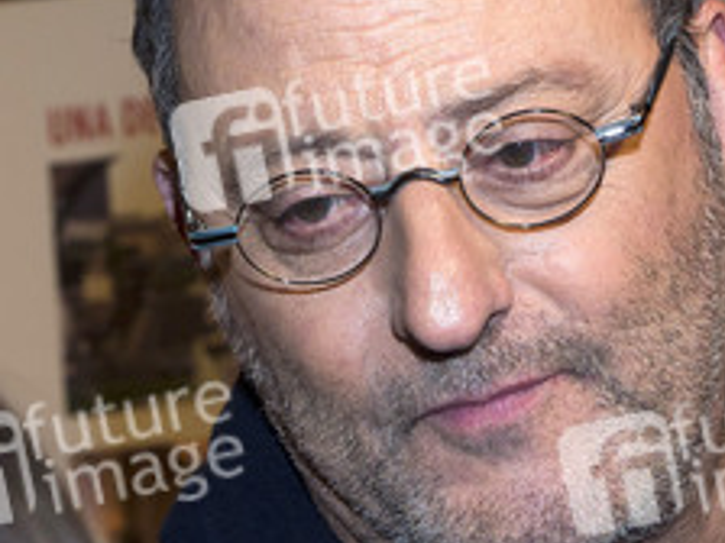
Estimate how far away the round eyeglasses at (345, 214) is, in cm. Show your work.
Edges: (189, 249), (663, 85)
Actual size ≈ 16.2 cm
Size in pixels = √((663 - 189)² + (249 - 85)²) = 502 px
Focal length ≈ 2160 px
Depth = focal length · actual size / size in pixels = 2160 · 16.2 / 502 = 69.7 cm
